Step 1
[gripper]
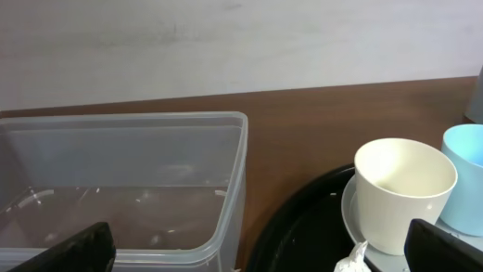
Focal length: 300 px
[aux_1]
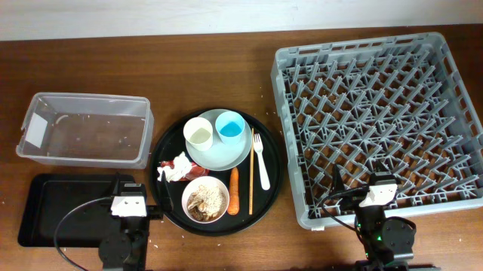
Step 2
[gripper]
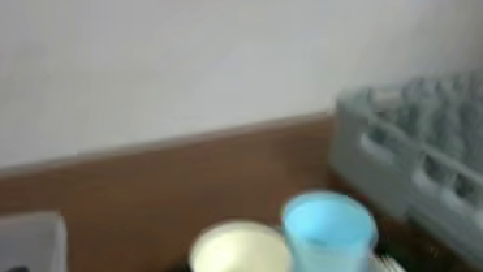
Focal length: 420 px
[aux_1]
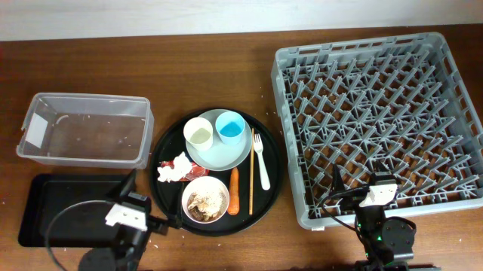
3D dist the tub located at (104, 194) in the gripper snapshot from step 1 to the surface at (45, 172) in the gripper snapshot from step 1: 3.5 inches
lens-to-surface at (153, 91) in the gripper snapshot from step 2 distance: 25.7 inches
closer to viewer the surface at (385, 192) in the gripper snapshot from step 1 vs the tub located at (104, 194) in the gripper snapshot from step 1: the surface at (385, 192) in the gripper snapshot from step 1
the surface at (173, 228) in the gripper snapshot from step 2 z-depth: 19.7 inches
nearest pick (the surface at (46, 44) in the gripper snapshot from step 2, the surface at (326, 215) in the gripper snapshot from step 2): the surface at (326, 215) in the gripper snapshot from step 2
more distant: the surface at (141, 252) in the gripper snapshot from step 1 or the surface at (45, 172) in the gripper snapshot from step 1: the surface at (45, 172) in the gripper snapshot from step 1
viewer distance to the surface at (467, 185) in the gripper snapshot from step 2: 16.2 inches
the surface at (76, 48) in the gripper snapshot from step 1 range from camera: 23.3 inches
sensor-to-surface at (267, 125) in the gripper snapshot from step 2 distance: 28.9 inches
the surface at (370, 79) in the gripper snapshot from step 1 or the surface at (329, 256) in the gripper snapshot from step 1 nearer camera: the surface at (329, 256) in the gripper snapshot from step 1
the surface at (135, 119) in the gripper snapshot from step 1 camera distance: 14.0 inches
